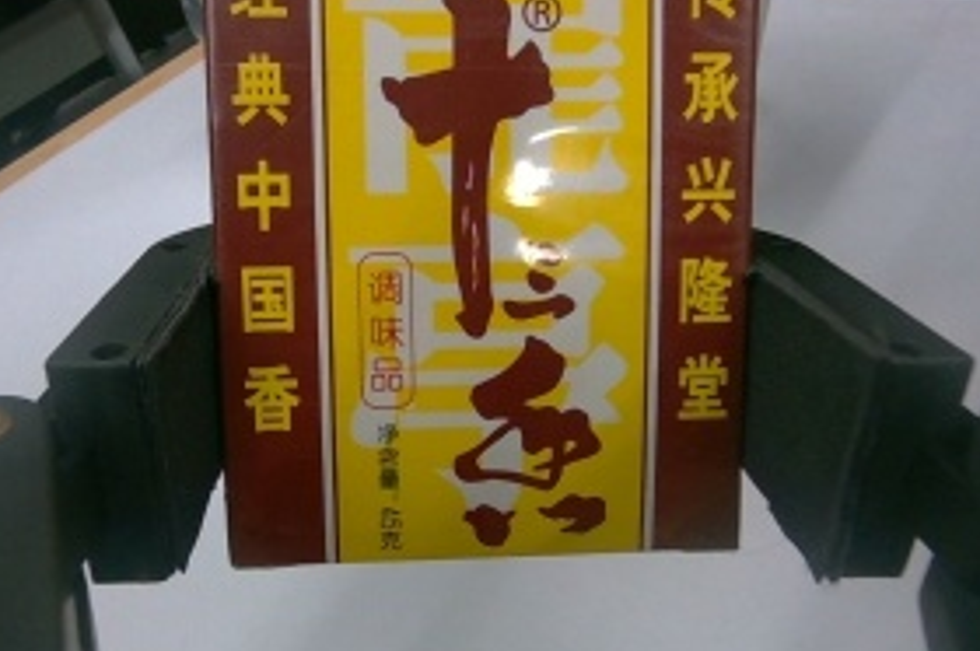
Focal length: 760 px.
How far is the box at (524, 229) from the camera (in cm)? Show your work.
True size ~ 5.5 cm
Opposite edges: (218, 229), (747, 229)
Size in pixels = 747 - 218 = 529 px
Depth = focal length * true size / size in pixels = 760 * 5.5 / 529 = 7.9 cm
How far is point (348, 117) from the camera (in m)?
0.079
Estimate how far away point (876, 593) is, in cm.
18.1
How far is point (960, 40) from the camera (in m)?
0.334
